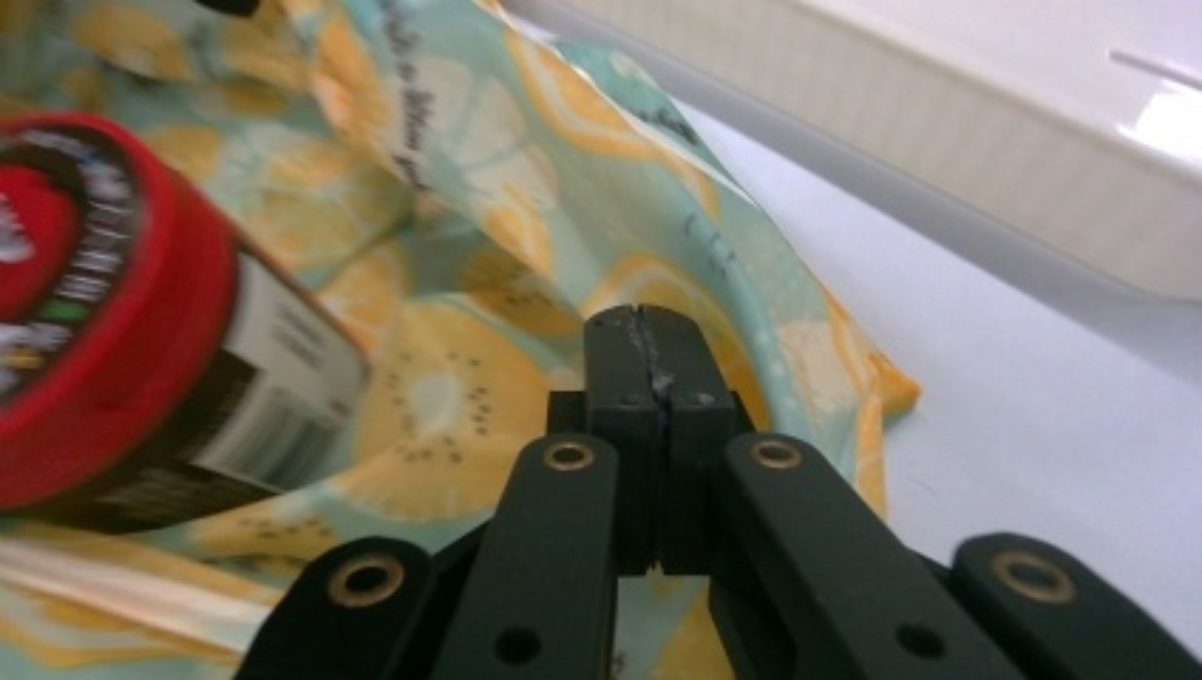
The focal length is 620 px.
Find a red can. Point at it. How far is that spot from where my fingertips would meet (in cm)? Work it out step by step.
Where the fingertips would meet: at (648, 386), depth ≈ 11.2 cm
Red can: at (185, 375), depth ≈ 9.3 cm
Forward = object depth - fingertip depth = 9.3 - 11.2 = -1.9 cm
Right of the fingertips ≈ -7.2 cm
Down from the fingertips ≈ -0.3 cm
Distance = √(forward² + right² + down²) = √((-1.9)² + (-7.2)² + (-0.3)²) = 7.5 cm
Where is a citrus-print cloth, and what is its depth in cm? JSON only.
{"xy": [466, 171], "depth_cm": 13.4}
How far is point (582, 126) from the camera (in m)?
0.11
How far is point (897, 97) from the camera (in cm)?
14.7
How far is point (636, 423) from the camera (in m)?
0.08
